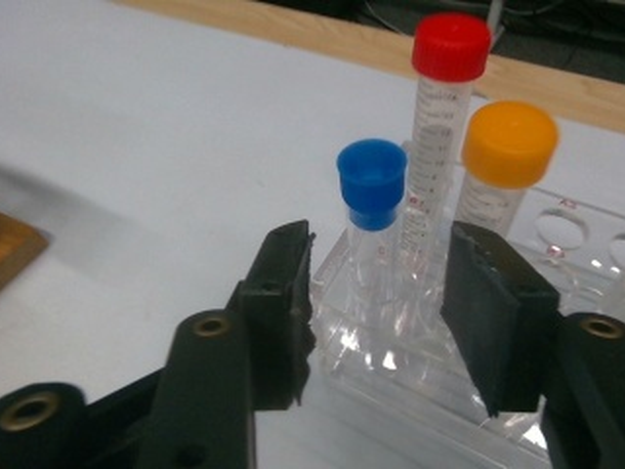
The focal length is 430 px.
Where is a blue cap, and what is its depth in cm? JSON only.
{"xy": [374, 159], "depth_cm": 10.0}
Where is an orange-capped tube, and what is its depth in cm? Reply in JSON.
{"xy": [512, 139], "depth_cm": 9.6}
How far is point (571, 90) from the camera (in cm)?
34.2
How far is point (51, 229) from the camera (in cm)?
24.2
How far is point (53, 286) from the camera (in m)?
0.22
